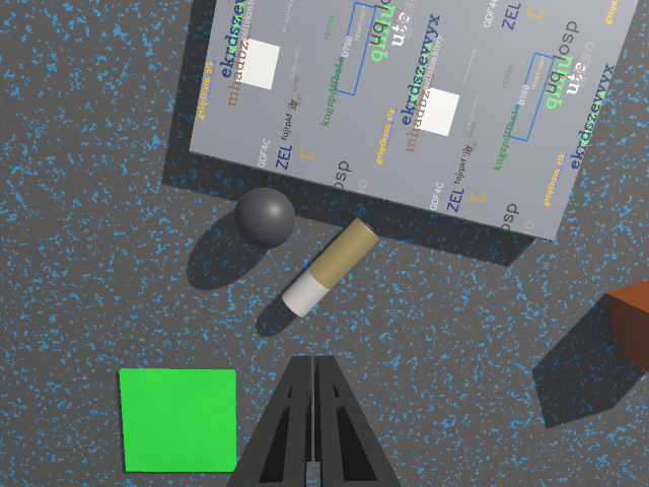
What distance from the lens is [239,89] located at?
229 mm

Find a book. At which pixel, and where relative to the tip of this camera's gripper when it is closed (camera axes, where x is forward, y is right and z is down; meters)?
[415,98], offset (0.106, 0.052, -0.115)

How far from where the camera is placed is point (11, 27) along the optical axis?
23.6 cm

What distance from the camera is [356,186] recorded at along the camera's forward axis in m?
0.241

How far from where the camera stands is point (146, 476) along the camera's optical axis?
29.2 centimetres

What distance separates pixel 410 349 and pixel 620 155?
171 millimetres

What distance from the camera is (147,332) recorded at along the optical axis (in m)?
0.272

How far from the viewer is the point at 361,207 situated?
0.261m

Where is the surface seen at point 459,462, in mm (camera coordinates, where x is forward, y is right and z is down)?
(298, 92, 148)

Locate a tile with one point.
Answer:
(178, 419)

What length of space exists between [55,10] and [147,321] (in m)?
0.180

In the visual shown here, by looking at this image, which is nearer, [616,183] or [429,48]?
[429,48]

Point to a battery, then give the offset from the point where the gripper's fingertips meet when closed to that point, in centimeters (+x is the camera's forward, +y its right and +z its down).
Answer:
(330, 267), offset (12.2, 0.7, -2.5)

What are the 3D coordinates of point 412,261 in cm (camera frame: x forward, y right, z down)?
(26.9, 5.4, 1.1)

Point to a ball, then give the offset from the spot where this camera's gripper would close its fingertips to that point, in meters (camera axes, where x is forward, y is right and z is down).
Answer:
(264,218), offset (0.099, -0.028, -0.051)

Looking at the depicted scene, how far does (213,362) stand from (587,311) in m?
0.240

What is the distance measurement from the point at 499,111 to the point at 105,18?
218 mm

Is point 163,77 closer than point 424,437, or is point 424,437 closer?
point 163,77

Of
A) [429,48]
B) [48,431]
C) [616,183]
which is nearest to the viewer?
[429,48]

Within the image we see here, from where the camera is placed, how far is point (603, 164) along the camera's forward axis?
26.1 cm

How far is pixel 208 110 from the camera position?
231mm
